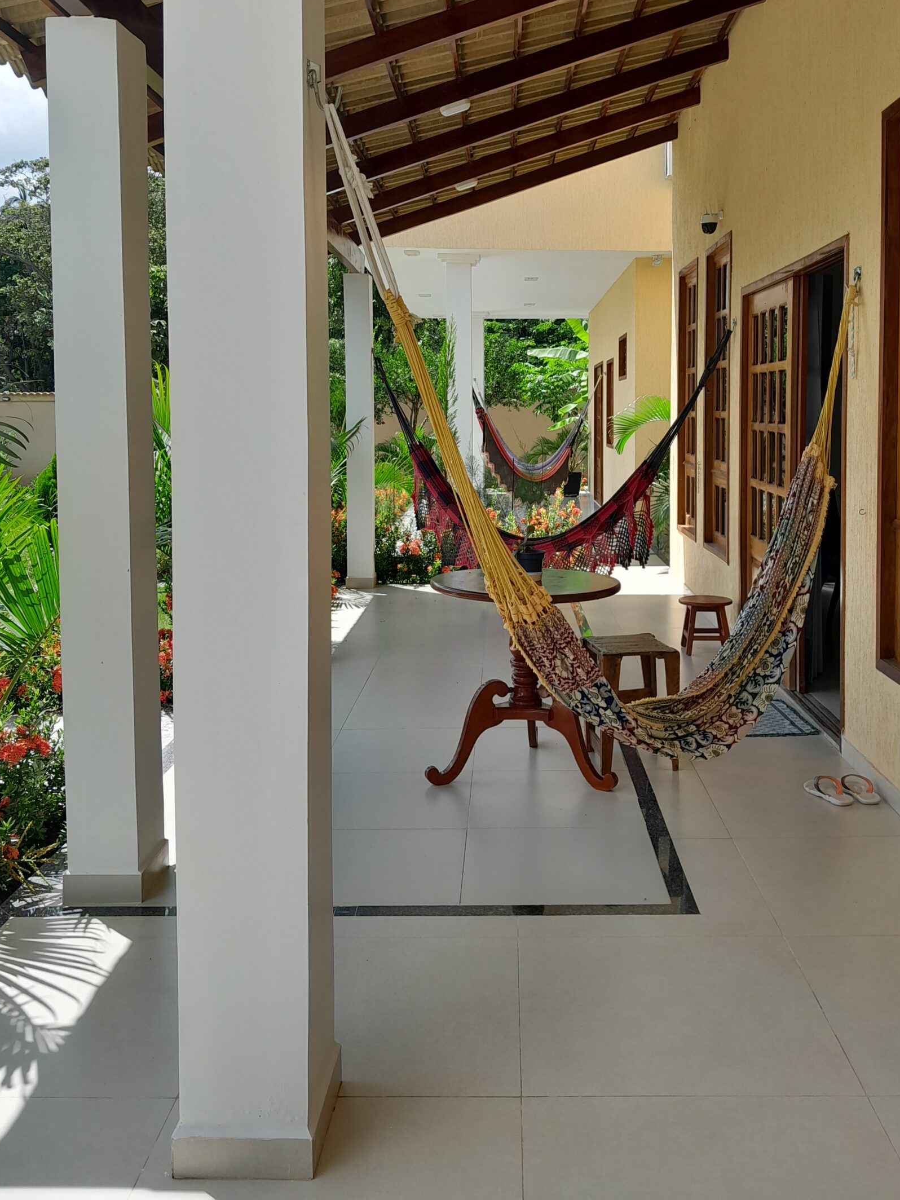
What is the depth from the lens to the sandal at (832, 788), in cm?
422.5
